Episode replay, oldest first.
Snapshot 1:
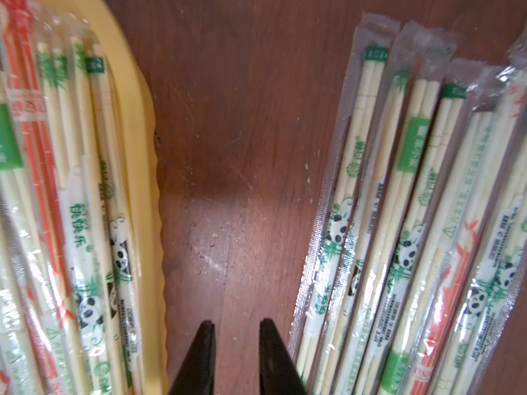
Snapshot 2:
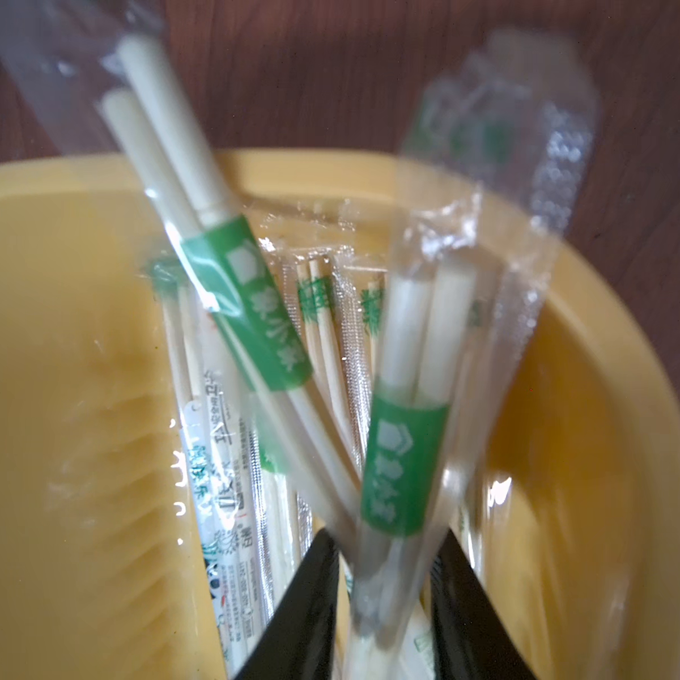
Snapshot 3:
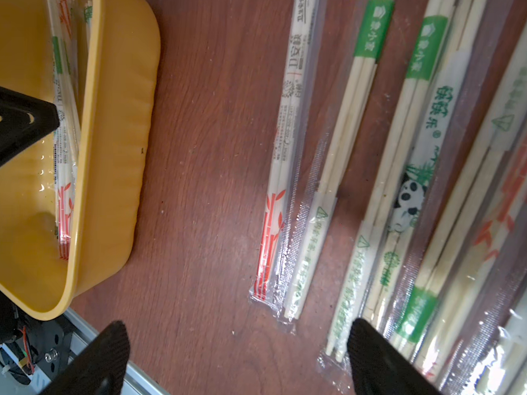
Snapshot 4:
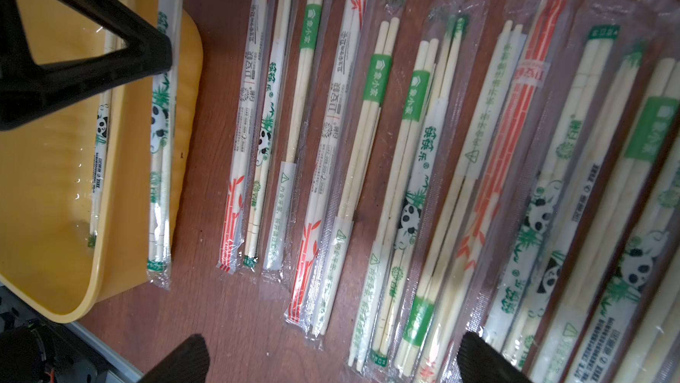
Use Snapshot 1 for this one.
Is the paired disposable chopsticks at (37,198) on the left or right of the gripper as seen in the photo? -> left
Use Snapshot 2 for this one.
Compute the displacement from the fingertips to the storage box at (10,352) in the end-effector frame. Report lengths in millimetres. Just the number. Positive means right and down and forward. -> (-103, -38, +26)
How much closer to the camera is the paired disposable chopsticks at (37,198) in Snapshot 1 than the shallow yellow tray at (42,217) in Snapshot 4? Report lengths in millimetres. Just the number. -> 124
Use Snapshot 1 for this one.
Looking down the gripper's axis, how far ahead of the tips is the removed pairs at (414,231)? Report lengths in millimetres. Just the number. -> 66
